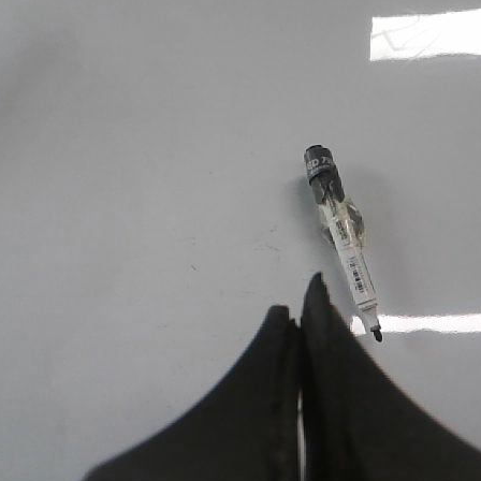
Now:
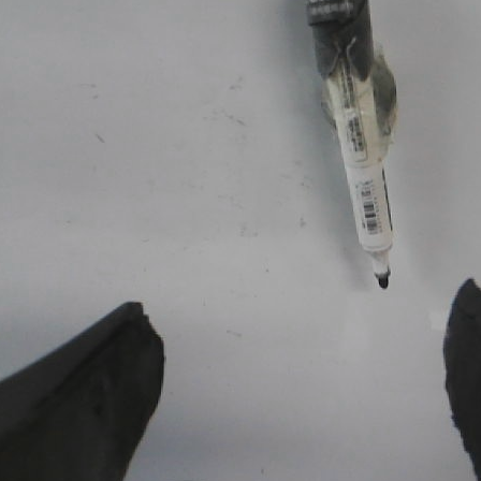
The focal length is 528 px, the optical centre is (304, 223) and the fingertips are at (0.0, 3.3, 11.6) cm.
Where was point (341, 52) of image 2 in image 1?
[327, 187]
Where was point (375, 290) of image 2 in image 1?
[374, 343]
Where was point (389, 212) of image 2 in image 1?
[370, 280]
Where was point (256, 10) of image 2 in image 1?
[282, 191]
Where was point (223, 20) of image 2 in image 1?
[265, 198]
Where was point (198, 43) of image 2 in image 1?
[251, 209]
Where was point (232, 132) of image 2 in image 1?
[272, 256]
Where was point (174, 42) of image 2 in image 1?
[239, 210]
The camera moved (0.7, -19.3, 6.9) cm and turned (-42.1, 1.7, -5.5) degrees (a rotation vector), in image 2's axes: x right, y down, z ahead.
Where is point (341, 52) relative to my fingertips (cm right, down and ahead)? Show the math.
Match in image 1: (327, 187)
Lens distortion: small
Corrected for the turn = (327, 187) rotated by (42.1, -1.7, 5.5) degrees = (347, -319)
Shift in y = -319 - 52 = -371 px
Pixels from centre = -319 - 223 = -542 px
Depth = (focal length × move down - pixels from centre × move ahead) / shift = (528 × (-19.3) - (-542) × 6.9) / (-371) = (-10190.4 - (-3739.8)) / (-371) = -6450.6 / (-371) = 17.4 cm
Right of the camera = (x - centre x) × depth / focal length = (341 - 304) × 17.4 / 528 = 1.2 cm
Down from the camera = (y - centre y) × depth / focal length = (52 - 223) × 17.4 / 528 = -5.6 cm
From the fingertips = (right, down, depth) - fingertips = (1.2, -5.6, 17.4) - (0.0, 3.3, 11.6) = (1.2, -8.9, 5.8) cm
Is that point where the fingertips would close? no
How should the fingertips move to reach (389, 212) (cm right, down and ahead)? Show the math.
Match in image 1: (370, 280)
Lens distortion: small
Corrected for the turn = (370, 280) rotated by (42.1, -1.7, 5.5) degrees = (381, -151)
Shift in y = -151 - 212 = -363 px
Pixels from centre = -151 - 223 = -374 px
Depth = (focal length × move down - pixels from centre × move ahead) / shift = (528 × (-19.3) - (-374) × 6.9) / (-363) = (-10190.4 - (-2580.6)) / (-363) = -7609.8 / (-363) = 21.0 cm
Right of the camera = (x - centre x) × depth / focal length = (389 - 304) × 21.0 / 528 = 3.4 cm
Down from the camera = (y - centre y) × depth / focal length = (212 - 223) × 21.0 / 528 = -0.4 cm
From the fingertips = (right, down, depth) - fingertips = (3.4, -0.4, 21.0) - (0.0, 3.3, 11.6) = (3.4, -3.7, 9.4) cm
Is that point where the fingertips would close? no
